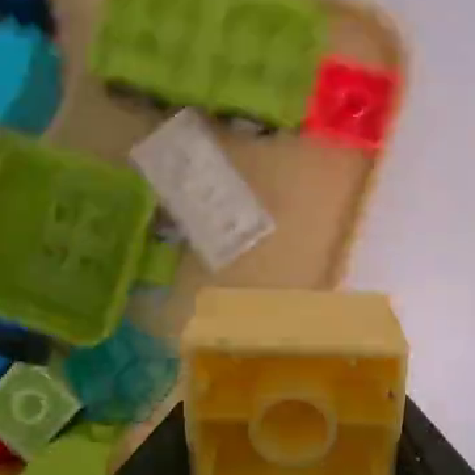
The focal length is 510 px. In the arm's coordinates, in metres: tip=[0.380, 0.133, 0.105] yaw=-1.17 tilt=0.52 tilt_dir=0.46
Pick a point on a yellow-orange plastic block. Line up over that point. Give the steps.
Yellow-orange plastic block: at (293, 411)
Where the gripper would land: (293, 423)
Gap right in the image ≈ 0.001 m
Gap up in the image ≈ 0.007 m
Image right, in the arm's axes = (cos(yaw), sin(yaw)) = (cos(-1.17), sin(-1.17)) = (0.390, -0.921)
Image up, in the arm's axes = (-sin(yaw), cos(yaw)) = (0.921, 0.390)
Move = gap right · image right + gap up · image up = 0.001 · (0.390, -0.921) + 0.007 · (0.921, 0.390) = (0.007, 0.002) m
Target = tip + move = (0.380, 0.133) + (0.007, 0.002) = (0.387, 0.135) m
Distance to move = √(0.007² + 0.002²) = 0.007 m
Lined up before moving (within 0.02 m)? 0.007 < 0.02, so yes
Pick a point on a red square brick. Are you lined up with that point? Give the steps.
Red square brick: at (353, 104)
Where the gripper would land: (293, 423)
Gap right in the image ≈ 0.022 m
Gap up in the image ≈ 0.096 m
Image right, in the arm's axes = (cos(yaw), sin(yaw)) = (cos(-1.17), sin(-1.17)) = (0.390, -0.921)
Image up, in the arm's axes = (-sin(yaw), cos(yaw)) = (0.921, 0.390)
Move = gap right · image right + gap up · image up = 0.022 · (0.390, -0.921) + 0.096 · (0.921, 0.390) = (0.097, 0.017) m
Target = tip + move = (0.380, 0.133) + (0.097, 0.017) = (0.477, 0.150) m
Distance to move = √(0.097² + 0.017²) = 0.098 m
Lined up (within 0.02 m)? 0.098 ≥ 0.02, so no
